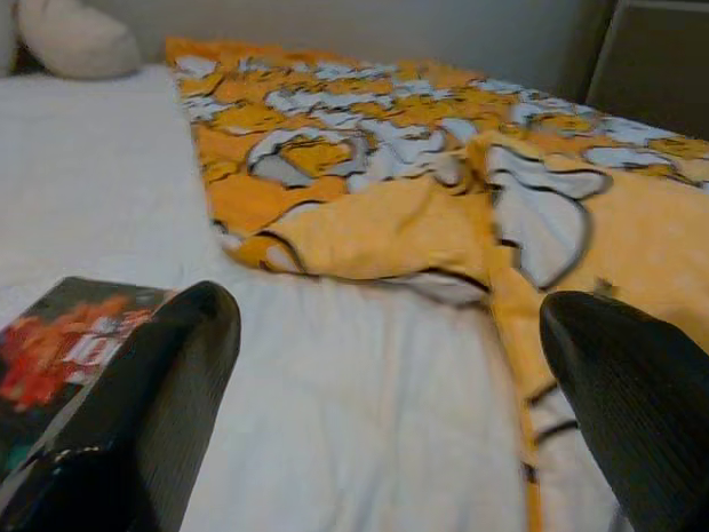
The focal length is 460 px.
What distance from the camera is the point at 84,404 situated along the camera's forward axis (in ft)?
0.201

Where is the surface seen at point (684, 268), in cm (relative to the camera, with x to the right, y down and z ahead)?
(23.9, 0.2, 33.4)

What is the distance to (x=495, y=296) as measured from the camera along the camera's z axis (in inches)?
13.68

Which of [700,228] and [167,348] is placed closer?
[167,348]

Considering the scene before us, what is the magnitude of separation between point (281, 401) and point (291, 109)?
0.615 metres

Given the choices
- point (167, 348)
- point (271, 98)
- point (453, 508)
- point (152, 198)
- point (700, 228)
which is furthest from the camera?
point (271, 98)

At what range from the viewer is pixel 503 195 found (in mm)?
393

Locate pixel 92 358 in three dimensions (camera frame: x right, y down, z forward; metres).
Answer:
(-0.168, 0.059, 0.296)

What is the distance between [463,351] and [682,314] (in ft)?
0.498

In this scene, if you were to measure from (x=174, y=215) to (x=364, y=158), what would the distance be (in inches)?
9.89

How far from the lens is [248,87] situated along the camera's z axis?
2.920 ft

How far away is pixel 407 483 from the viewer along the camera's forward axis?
0.265 meters

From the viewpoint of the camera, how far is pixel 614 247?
354 millimetres

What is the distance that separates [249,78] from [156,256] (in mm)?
645

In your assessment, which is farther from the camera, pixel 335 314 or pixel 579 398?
pixel 335 314

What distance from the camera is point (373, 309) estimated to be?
36.8cm

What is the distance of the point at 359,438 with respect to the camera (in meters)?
0.279
